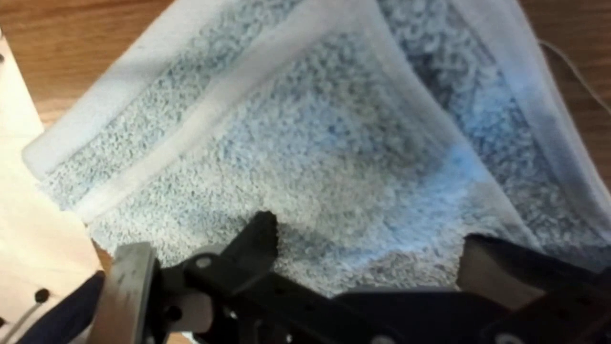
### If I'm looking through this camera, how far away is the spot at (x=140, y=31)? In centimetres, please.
13.9

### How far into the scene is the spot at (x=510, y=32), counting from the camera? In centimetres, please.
10.4

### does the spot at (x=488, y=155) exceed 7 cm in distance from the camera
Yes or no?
Yes.

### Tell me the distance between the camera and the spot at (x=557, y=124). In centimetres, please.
10.9

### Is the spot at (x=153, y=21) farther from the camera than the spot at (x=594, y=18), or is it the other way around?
spot at (x=153, y=21)

